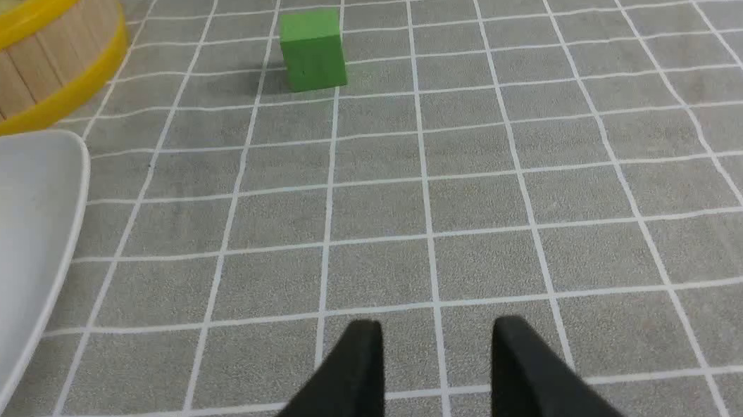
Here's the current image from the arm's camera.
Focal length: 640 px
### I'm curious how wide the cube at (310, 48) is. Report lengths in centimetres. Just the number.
3.6

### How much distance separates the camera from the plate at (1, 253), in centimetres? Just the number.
29.9

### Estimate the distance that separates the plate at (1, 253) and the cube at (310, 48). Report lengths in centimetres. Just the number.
19.2

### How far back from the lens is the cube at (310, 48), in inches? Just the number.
14.9

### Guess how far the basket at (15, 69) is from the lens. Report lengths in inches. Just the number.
14.2

